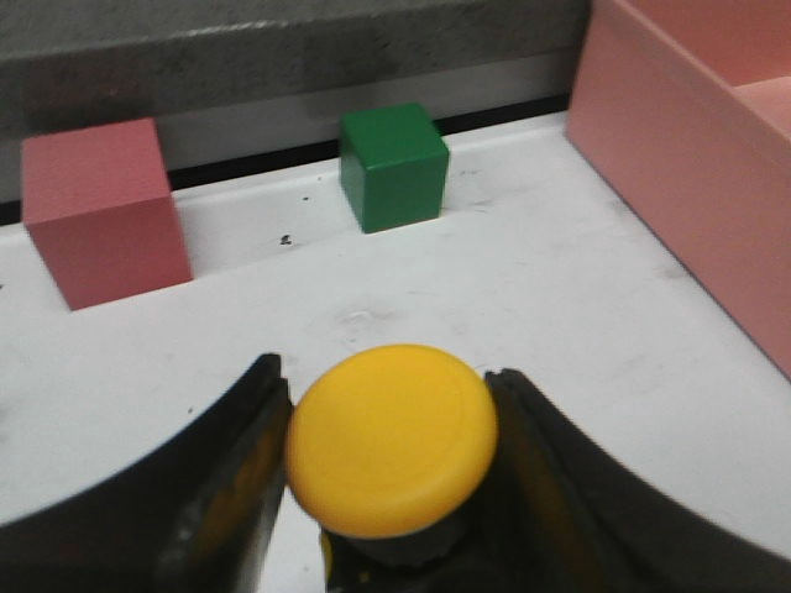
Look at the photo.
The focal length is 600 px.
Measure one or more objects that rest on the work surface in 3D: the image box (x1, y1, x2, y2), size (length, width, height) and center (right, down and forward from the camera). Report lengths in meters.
1. pink box: [21, 119, 192, 309]; [0.059, 0.059, 0.062]; [-0.139, -0.039, 0.300] m

